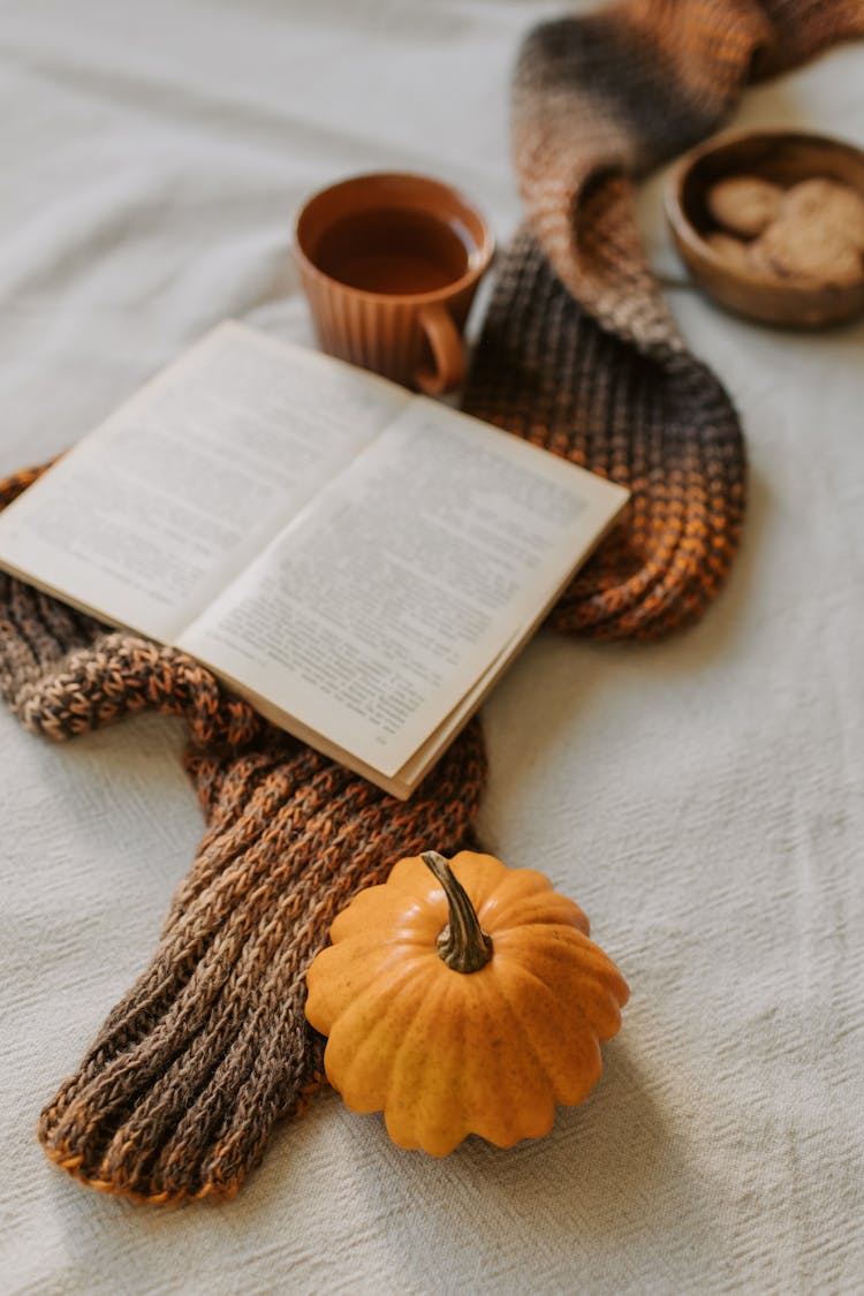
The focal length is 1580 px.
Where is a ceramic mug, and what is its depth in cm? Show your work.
Position in the image: (393, 275)
Endpoints: (362, 176), (431, 392)
Size in pixels = √((431 − 362)² + (392 − 176)²) = 227 px
True size ≈ 10.3 cm
Distance from the camera = focal length × true size / size in pixels = 1580 × 10.3 / 227 = 71.7 cm
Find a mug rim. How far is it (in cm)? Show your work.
Position in the image: (404, 298)
Endpoints: (295, 224), (492, 255)
Size in pixels = √((492 − 295)² + (255 − 224)²) = 199 px
True size ≈ 8.8 cm
Distance from the camera = focal length × true size / size in pixels = 1580 × 8.8 / 199 = 69.9 cm
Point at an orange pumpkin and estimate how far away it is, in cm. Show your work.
Position in the image: (464, 1001)
Endpoints: (309, 991), (620, 1014)
Size in pixels = √((620 − 309)² + (1014 − 991)²) = 312 px
True size ≈ 10.5 cm
Distance from the camera = focal length × true size / size in pixels = 1580 × 10.5 / 312 = 53.2 cm
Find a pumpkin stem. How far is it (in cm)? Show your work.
Position in the image: (461, 923)
Endpoints: (436, 850), (475, 971)
Size in pixels = √((475 − 436)² + (971 − 850)²) = 127 px
True size ≈ 4.2 cm
Distance from the camera = focal length × true size / size in pixels = 1580 × 4.2 / 127 = 52.3 cm
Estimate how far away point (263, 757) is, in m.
0.618
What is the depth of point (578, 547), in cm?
66.4
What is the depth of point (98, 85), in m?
0.837
